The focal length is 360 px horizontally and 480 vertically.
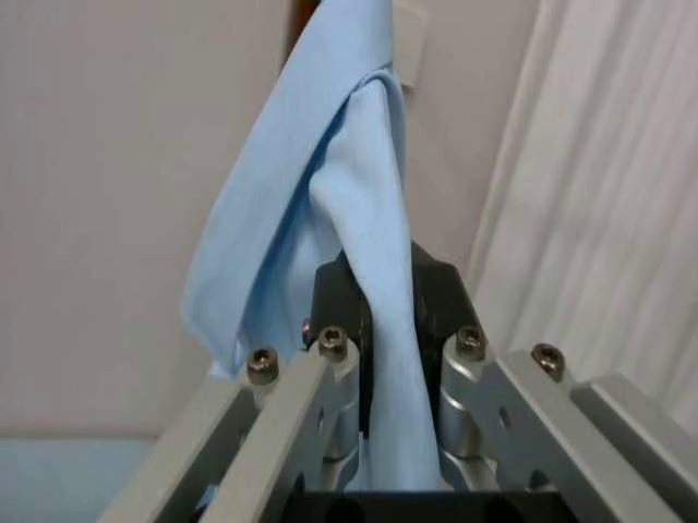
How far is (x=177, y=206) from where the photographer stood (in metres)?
0.510

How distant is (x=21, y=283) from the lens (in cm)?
47.3

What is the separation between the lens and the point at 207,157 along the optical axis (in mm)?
508

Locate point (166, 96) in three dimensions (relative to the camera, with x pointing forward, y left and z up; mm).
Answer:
(474, 243, 170)

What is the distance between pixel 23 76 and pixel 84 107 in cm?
6.2

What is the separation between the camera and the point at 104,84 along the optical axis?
17.66 inches

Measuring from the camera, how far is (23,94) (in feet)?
1.396

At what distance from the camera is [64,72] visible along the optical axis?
0.433m

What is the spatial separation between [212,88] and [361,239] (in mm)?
450

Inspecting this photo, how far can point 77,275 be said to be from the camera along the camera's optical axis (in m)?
0.491

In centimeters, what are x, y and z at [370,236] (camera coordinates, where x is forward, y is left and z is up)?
(12.3, -0.8, 0.7)

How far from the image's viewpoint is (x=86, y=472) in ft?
1.813

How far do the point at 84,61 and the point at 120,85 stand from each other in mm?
41

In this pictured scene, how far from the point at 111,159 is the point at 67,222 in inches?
3.50
